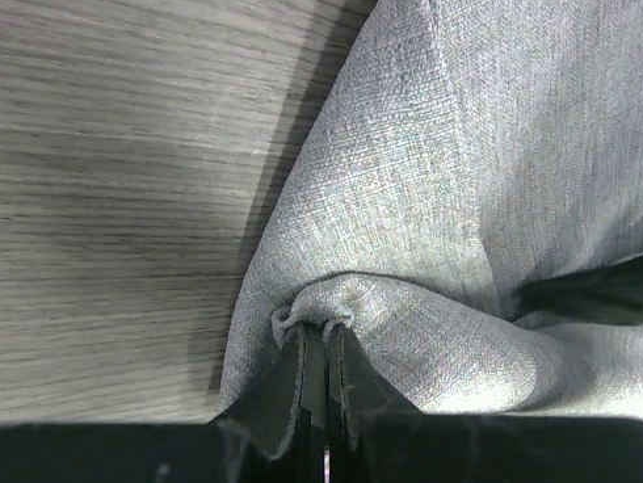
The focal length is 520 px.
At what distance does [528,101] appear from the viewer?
0.163 m

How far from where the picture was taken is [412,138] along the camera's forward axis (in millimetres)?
137

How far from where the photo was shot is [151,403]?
5.48 inches

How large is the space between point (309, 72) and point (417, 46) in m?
0.027

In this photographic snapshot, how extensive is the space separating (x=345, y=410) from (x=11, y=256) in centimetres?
7.5

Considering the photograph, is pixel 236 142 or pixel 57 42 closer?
pixel 57 42

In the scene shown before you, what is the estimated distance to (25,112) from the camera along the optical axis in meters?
0.096

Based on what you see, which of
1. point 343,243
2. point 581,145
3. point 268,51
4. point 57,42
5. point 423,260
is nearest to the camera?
point 57,42

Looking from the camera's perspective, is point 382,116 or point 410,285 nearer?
point 382,116

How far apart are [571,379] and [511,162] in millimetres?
93

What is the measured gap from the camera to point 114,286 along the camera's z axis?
0.391ft

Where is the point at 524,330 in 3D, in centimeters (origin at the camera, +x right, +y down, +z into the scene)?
(7.8, 3.4, 19.5)

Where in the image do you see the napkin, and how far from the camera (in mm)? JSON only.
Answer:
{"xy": [545, 151], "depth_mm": 178}

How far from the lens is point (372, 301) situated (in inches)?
6.05

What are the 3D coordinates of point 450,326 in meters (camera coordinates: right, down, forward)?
(0.043, 0.028, 0.169)

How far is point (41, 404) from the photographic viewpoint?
4.82 inches

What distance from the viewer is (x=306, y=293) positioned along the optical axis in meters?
0.142

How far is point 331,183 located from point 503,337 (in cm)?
9.4
